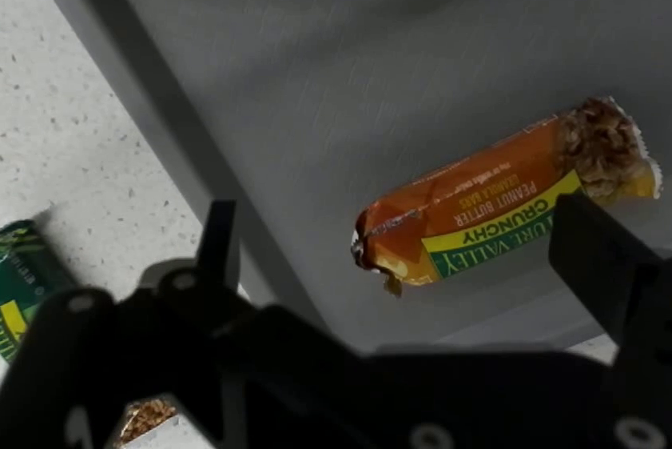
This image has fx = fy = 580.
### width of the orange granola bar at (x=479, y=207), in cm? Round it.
4

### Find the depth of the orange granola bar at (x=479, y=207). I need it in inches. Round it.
9

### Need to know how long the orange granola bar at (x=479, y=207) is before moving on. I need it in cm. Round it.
12

